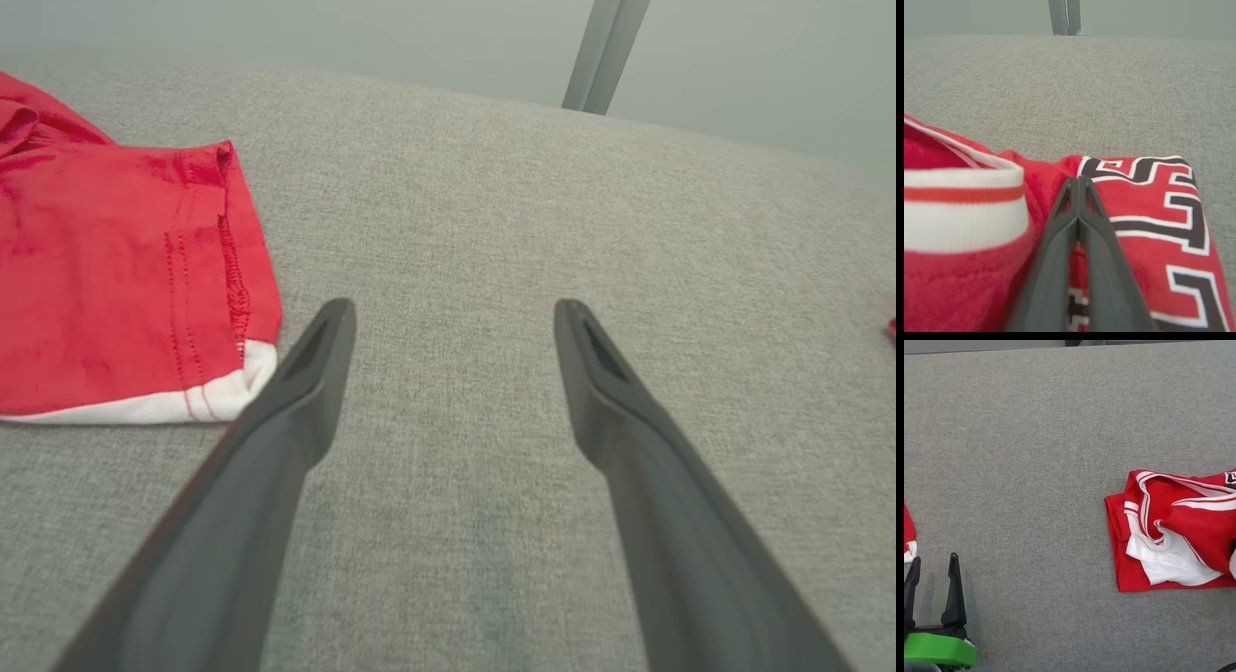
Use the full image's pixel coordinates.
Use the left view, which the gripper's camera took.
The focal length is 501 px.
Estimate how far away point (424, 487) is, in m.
0.144
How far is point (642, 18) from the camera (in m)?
0.612
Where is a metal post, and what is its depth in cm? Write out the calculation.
Location: (612, 28)
Endpoints: (589, 13), (639, 29)
Span in the image = sqrt((639 - 589)^2 + (29 - 13)^2) = 52 px
Physical span: about 6.7 cm
Depth = focal length * physical span / span in the image = 501 * 6.7 / 52 = 64.6 cm
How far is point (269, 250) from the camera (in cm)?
20.1
